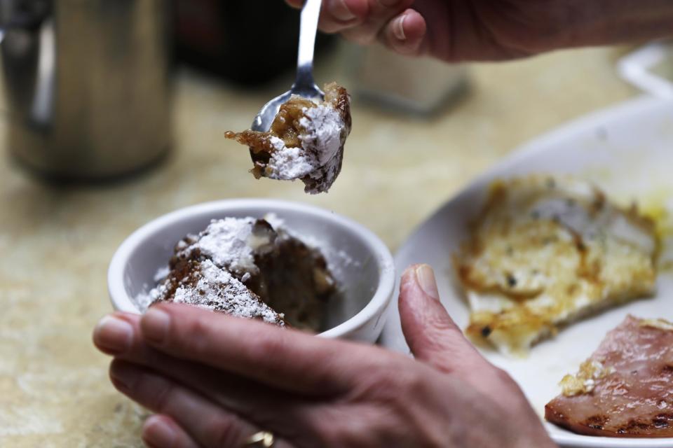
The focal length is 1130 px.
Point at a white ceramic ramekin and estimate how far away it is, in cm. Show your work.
Position in the image: (307, 224)
Edge pixels: (122, 243), (393, 272)
Size in the image = sqrt((393 - 122)**2 + (272 - 243)**2) = 273 px
Actual size ~ 9.2 cm
Distance from the camera = focal length * actual size / size in the image = 1130 * 9.2 / 273 = 38.1 cm
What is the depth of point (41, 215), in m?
0.509
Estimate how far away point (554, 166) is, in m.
0.500
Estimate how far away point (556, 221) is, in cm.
45.0
